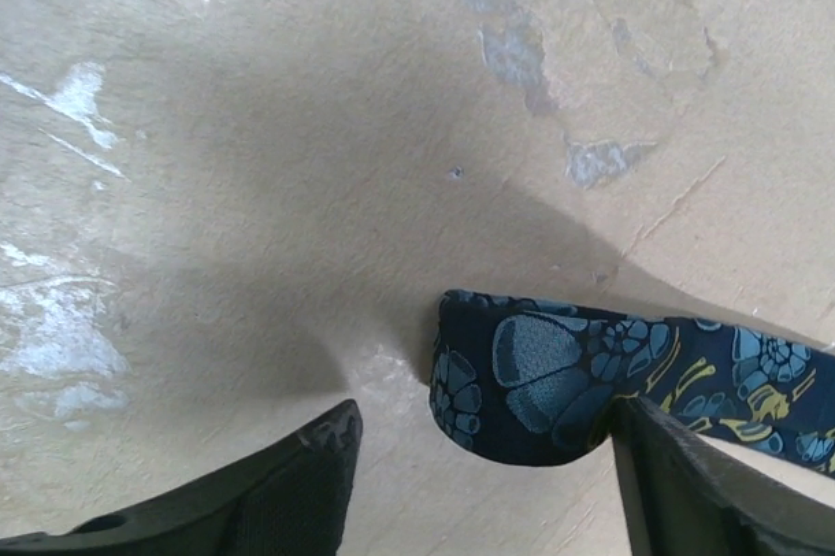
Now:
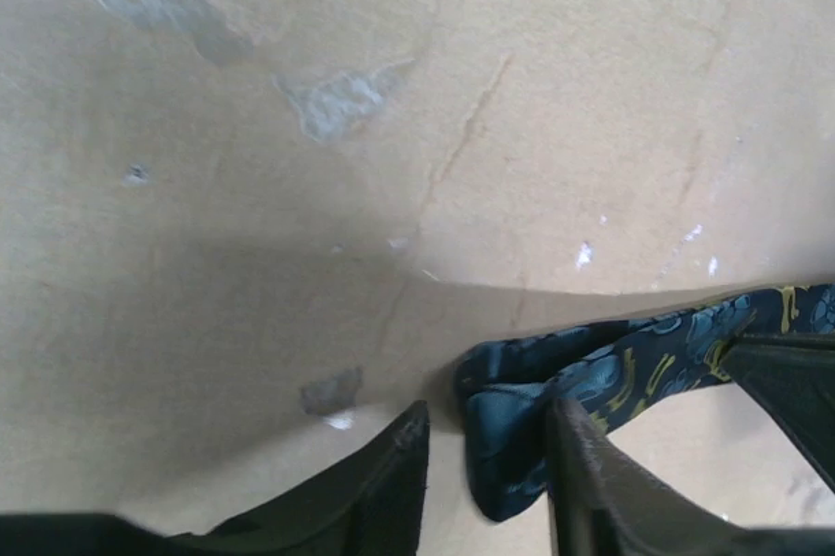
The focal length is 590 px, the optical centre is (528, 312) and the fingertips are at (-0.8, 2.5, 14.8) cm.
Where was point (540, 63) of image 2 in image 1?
[743, 171]
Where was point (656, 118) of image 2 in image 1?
[822, 239]
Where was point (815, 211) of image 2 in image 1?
out of view
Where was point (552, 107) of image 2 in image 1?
[742, 207]
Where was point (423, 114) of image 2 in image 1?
[649, 186]
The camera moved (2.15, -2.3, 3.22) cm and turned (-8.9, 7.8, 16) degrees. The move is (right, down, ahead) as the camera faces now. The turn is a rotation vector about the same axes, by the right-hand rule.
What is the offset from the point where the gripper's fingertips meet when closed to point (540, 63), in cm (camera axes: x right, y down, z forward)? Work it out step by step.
Match in image 1: (743, 171)
Lens distortion: small
With the camera's turn undone = (743, 171) rotated by (8.9, -7.8, -16) degrees = (606, 32)
Disparity in x = 606 - 540 = 66 px
Pixels from centre = 606 - 528 = 78 px
Depth = (focal length × move right - pixels from centre × move ahead) / disparity = (590 × 2.15 - 78 × 3.22) / 66 = (1268.5 - 251.16) / 66 = 1017.34 / 66 = 15.4 cm
Right of the camera = (x - centre x) × depth / focal length = (540 - 528) × 15.4 / 590 = 0.3 cm
Down from the camera = (y - centre y) × depth / focal length = (63 - 312) × 15.4 / 590 = -6.5 cm
Offset = (right, down, depth) - fingertips = (0.3, -6.5, 15.4) - (-0.8, 2.5, 14.8) = (1.1, -9.0, 0.6) cm
Between the fingers? no
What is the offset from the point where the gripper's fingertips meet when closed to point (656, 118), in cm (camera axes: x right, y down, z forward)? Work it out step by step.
Match in image 1: (822, 239)
Lens distortion: small
With the camera's turn undone = (822, 239) rotated by (8.9, -7.8, -16) degrees = (695, 84)
Disparity in x = 695 - 656 = 39 px
Pixels from centre = 695 - 528 = 167 px
Depth = (focal length × move right - pixels from centre × move ahead) / disparity = (590 × 2.15 - 167 × 3.22) / 39 = (1268.5 - 537.74) / 39 = 730.76 / 39 = 18.7 cm
Right of the camera = (x - centre x) × depth / focal length = (656 - 528) × 18.7 / 590 = 4.1 cm
Down from the camera = (y - centre y) × depth / focal length = (118 - 312) × 18.7 / 590 = -6.1 cm
Offset = (right, down, depth) - fingertips = (4.1, -6.1, 18.7) - (-0.8, 2.5, 14.8) = (4.9, -8.6, 3.9) cm
Between the fingers? no
